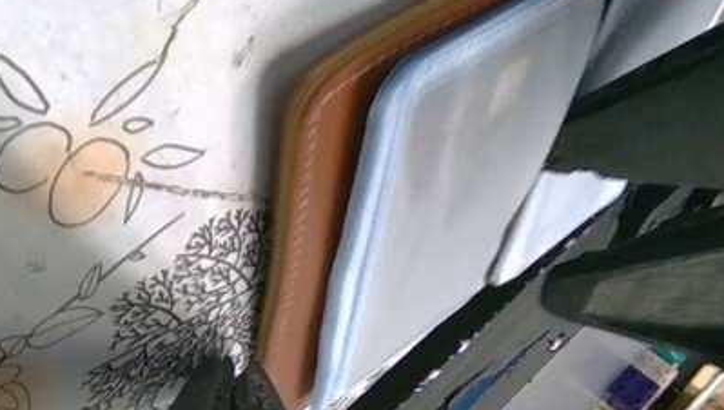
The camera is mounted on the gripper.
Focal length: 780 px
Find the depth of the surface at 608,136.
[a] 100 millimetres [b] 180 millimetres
b
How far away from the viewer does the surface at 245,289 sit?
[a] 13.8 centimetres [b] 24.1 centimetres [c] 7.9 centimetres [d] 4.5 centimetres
a
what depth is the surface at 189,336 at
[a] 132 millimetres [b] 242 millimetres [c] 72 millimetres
a
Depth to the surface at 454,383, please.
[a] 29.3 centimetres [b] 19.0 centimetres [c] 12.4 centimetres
a
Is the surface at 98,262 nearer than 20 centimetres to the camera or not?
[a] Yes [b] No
a
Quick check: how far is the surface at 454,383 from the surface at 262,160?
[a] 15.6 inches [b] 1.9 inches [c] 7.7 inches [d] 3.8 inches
c
